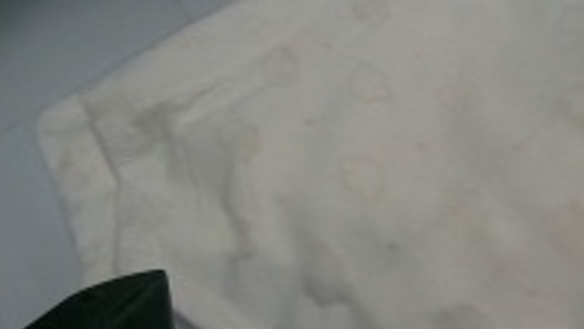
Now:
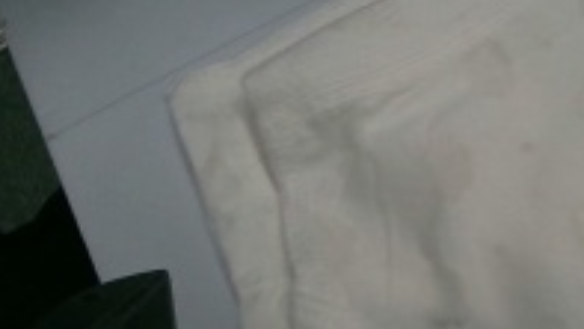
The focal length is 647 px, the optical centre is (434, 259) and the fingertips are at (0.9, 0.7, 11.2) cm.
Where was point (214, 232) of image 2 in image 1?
[66, 218]
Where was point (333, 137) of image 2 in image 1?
[155, 132]
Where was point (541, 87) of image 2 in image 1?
[319, 76]
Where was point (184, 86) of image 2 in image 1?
[46, 111]
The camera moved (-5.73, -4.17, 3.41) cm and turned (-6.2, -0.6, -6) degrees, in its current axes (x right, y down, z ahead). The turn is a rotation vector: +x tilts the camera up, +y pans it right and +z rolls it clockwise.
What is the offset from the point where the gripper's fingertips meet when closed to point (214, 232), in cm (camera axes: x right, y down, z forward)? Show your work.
Match in image 1: (66, 218)
Lens distortion: small
Corrected for the turn = (66, 218) rotated by (6.2, 0.6, 6) degrees = (79, 109)
Shift in x = 79 - 214 = -135 px
Pixels from centre = 79 - 434 = -355 px
Depth = (focal length × move right - pixels from centre × move ahead) / shift = (647 × (-5.73) - (-355) × 3.41) / (-135) = (-3707.31 - (-1210.55)) / (-135) = -2496.76 / (-135) = 18.5 cm
Right of the camera = (x - centre x) × depth / focal length = (214 - 434) × 18.5 / 647 = -6.3 cm
Down from the camera = (y - centre y) × depth / focal length = (232 - 259) × 18.5 / 647 = -0.8 cm
Offset = (right, down, depth) - fingertips = (-6.3, -0.8, 18.5) - (0.9, 0.7, 11.2) = (-7.2, -1.5, 7.3) cm
Would closing now pinch that exact spot? no
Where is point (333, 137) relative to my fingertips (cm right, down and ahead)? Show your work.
Match in image 1: (155, 132)
Lens distortion: small
Corrected for the turn = (155, 132) rotated by (6.2, 0.6, 6) degrees = (174, 29)
Shift in x = 174 - 333 = -159 px
Pixels from centre = 174 - 434 = -260 px
Depth = (focal length × move right - pixels from centre × move ahead) / shift = (647 × (-5.73) - (-260) × 3.41) / (-159) = (-3707.31 - (-886.6)) / (-159) = -2820.71 / (-159) = 17.7 cm
Right of the camera = (x - centre x) × depth / focal length = (333 - 434) × 17.7 / 647 = -2.8 cm
Down from the camera = (y - centre y) × depth / focal length = (137 - 259) × 17.7 / 647 = -3.3 cm
Offset = (right, down, depth) - fingertips = (-2.8, -3.3, 17.7) - (0.9, 0.7, 11.2) = (-3.7, -4.0, 6.5) cm
Would closing now pinch that exact spot? no
